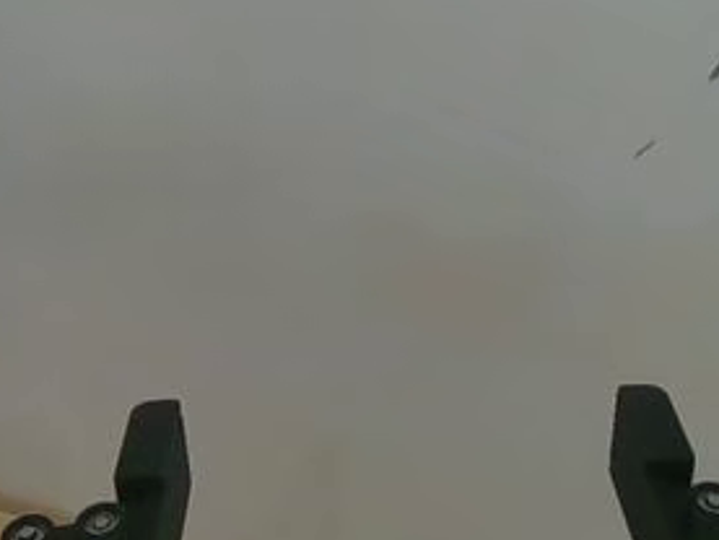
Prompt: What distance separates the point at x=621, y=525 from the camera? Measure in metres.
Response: 0.345 metres

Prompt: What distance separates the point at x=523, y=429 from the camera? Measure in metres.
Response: 0.324 metres

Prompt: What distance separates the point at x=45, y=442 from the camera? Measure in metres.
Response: 0.353 metres

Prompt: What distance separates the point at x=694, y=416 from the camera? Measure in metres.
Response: 0.313 metres

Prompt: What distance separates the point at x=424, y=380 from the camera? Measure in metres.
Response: 0.317 metres

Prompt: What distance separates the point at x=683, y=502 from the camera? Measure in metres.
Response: 0.153 metres

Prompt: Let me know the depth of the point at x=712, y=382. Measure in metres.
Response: 0.304 metres

